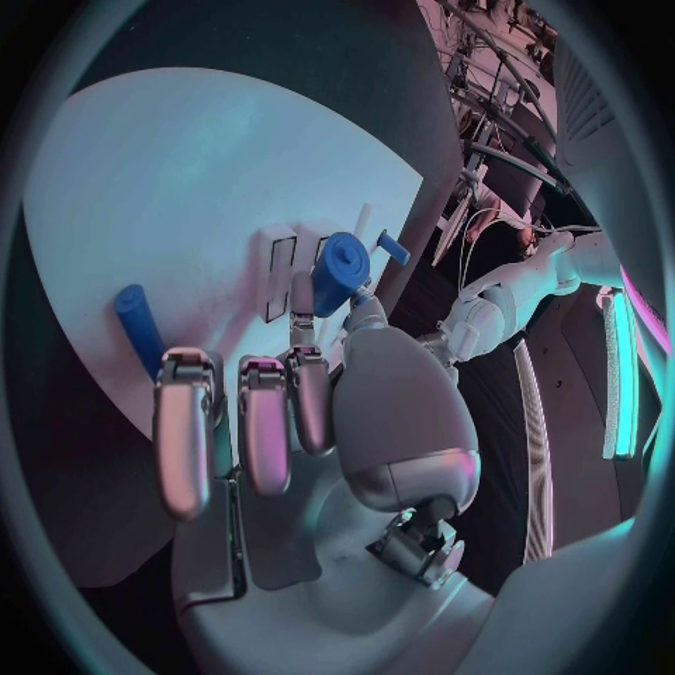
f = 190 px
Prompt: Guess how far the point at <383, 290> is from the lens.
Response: Approx. 46.5 cm.

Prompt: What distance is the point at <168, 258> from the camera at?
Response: Approx. 6.8 cm.

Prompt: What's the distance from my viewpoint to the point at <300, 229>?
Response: Approx. 12.6 cm.

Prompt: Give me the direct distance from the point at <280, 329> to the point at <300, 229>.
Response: Approx. 8.4 cm.

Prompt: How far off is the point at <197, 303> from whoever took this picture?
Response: Approx. 9.4 cm.

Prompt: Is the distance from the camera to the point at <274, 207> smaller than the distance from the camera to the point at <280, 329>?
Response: Yes.

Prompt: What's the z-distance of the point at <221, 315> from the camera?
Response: Approx. 11.4 cm.

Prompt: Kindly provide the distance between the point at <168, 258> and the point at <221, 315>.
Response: Approx. 5.1 cm.

